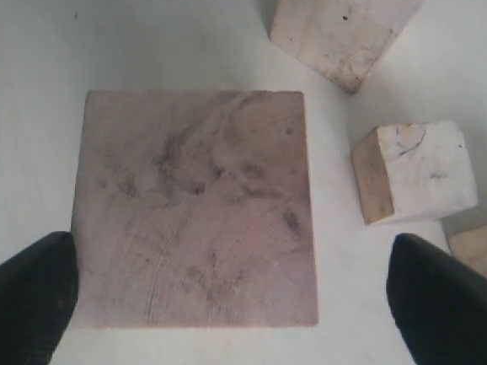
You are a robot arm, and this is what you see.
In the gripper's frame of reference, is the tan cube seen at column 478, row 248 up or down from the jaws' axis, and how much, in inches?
down by 2
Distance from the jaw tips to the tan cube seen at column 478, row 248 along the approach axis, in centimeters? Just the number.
7
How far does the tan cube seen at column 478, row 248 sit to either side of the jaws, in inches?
right by 5
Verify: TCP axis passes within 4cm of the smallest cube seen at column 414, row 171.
no
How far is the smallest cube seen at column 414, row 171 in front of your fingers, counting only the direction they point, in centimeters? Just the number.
7
